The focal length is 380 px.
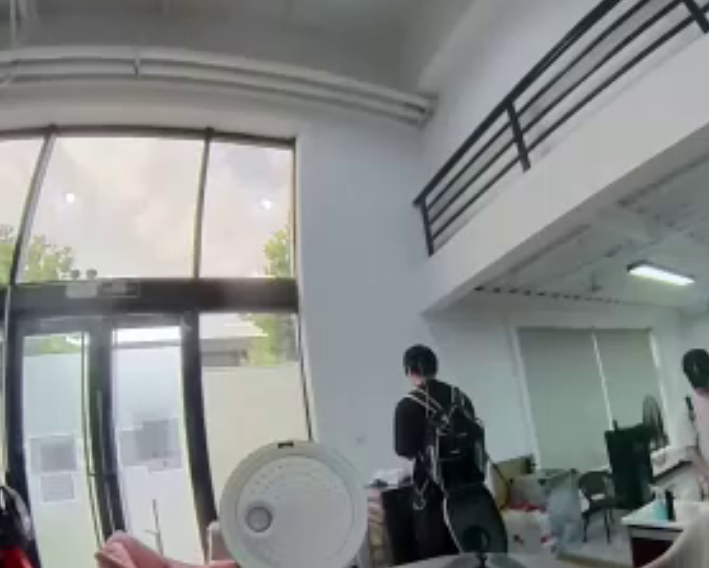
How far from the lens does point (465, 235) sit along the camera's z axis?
329.3 centimetres

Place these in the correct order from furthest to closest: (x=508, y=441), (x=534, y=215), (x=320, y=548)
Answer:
(x=508, y=441), (x=534, y=215), (x=320, y=548)

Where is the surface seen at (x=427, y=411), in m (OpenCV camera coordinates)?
(0.360, 0.664, 1.917)

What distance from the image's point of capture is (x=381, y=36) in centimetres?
431.2

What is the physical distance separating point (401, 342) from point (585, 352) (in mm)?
2648

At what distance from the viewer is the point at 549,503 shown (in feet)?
9.35

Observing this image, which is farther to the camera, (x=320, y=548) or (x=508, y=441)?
(x=508, y=441)

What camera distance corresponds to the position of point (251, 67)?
154.30 inches

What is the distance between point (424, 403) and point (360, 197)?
2.69 meters

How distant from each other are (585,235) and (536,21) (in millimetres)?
1945

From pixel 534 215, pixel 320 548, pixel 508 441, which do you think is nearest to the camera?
pixel 320 548

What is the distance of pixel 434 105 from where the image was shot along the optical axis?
4380 millimetres

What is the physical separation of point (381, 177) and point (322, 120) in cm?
89.2

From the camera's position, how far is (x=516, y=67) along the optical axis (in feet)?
10.10

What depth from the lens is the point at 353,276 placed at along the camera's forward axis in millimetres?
3836

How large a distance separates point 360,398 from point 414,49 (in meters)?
3.97

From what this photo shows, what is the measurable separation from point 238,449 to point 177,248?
1901 mm

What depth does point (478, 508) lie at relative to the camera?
1703 mm

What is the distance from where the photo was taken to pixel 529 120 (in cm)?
295.2

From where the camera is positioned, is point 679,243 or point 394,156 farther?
point 394,156

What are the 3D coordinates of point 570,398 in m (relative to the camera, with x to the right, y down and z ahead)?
(2.623, 1.380, 4.076)

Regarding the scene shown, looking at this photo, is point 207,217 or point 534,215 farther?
point 207,217

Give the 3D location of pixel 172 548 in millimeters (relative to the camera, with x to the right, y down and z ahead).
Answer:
(-1711, 2118, 2853)
